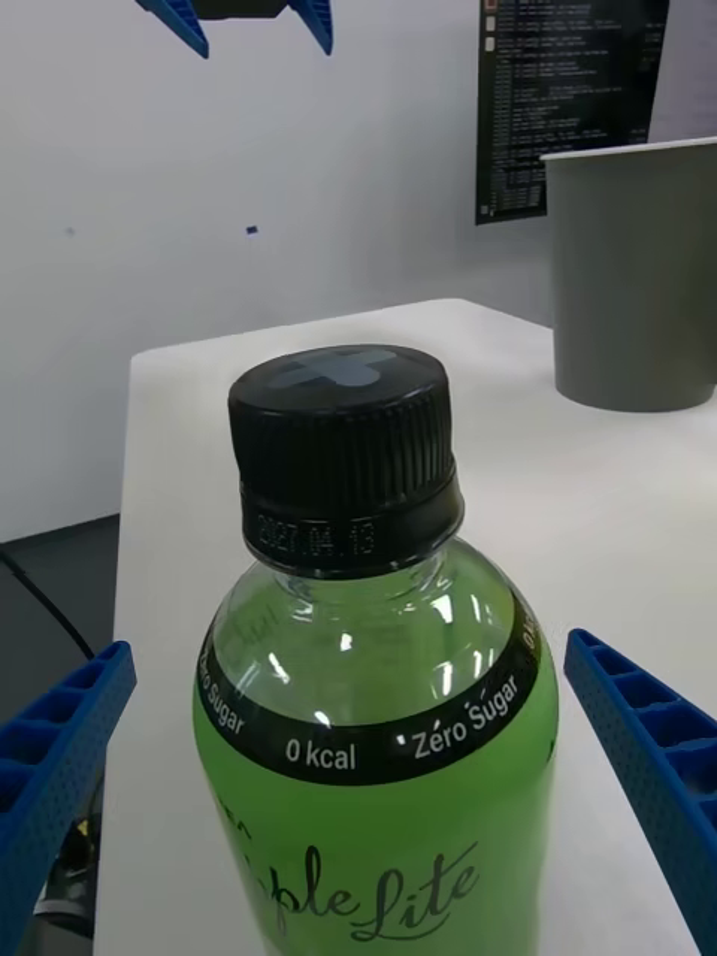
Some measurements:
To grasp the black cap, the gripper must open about 0.027 m.
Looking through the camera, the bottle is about 0.076 m away.
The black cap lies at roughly 0.069 m from the camera.
